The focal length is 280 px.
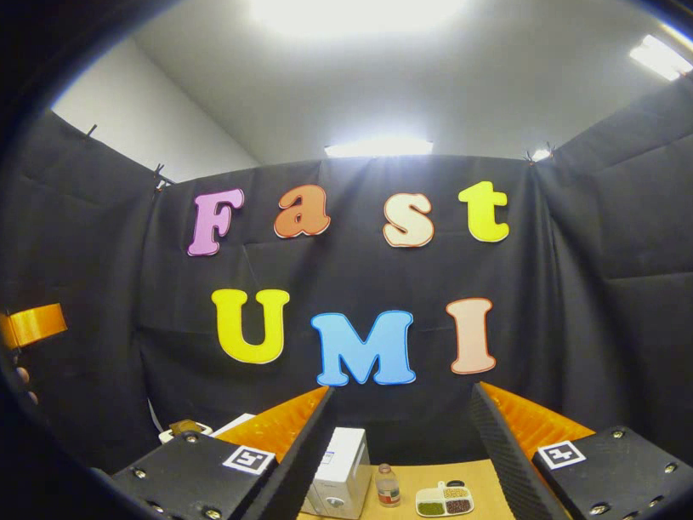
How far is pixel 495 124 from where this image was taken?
2.016m

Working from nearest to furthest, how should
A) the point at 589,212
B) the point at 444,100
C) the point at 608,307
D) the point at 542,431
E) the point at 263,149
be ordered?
the point at 542,431, the point at 608,307, the point at 589,212, the point at 444,100, the point at 263,149

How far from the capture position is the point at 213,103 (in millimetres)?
1885

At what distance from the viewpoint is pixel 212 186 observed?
3.617 feet

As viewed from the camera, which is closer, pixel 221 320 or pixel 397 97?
pixel 221 320

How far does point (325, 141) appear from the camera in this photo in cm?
272.4

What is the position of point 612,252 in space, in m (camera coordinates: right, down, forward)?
(0.733, -0.042, 0.487)

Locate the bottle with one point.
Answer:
(388, 486)

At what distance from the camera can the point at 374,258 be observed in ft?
3.017

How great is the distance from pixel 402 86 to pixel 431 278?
1.931m

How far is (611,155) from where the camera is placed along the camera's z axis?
48.4cm

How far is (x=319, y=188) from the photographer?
104.1 cm

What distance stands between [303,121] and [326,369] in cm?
250.3

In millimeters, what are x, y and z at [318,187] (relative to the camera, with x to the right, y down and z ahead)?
(-119, -323, 1044)

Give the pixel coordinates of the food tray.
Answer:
[445,500]

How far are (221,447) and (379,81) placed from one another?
242.1cm

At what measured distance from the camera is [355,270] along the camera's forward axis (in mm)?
916

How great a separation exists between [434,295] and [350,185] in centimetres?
57.0

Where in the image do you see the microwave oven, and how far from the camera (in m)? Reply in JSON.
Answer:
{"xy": [341, 472], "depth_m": 0.425}

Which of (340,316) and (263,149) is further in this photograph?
(263,149)
